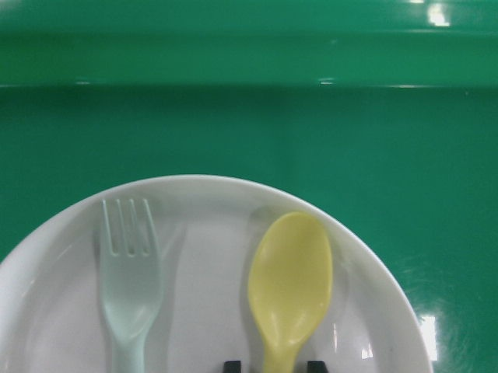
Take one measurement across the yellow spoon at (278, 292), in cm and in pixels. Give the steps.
Real size: about 3.4 cm
Edge pixels: (247, 292), (331, 292)
Apparent size = 331 - 247 = 84 px
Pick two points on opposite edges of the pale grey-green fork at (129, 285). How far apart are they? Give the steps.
Real size: about 2.7 cm
Edge pixels: (99, 285), (163, 285)
Apparent size = 163 - 99 = 64 px
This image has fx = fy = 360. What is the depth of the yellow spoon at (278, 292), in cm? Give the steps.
Depth = focal length * real size / apparent size = 360 * 3.4 / 84 = 14.6 cm
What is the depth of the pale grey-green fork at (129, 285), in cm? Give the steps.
Depth = focal length * real size / apparent size = 360 * 2.7 / 64 = 15.2 cm
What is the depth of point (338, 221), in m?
0.16
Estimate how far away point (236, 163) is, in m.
0.16
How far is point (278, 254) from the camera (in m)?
0.15
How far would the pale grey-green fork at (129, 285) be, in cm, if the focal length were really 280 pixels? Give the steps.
Depth = focal length * real size / apparent size = 280 * 2.7 / 64 = 11.8 cm
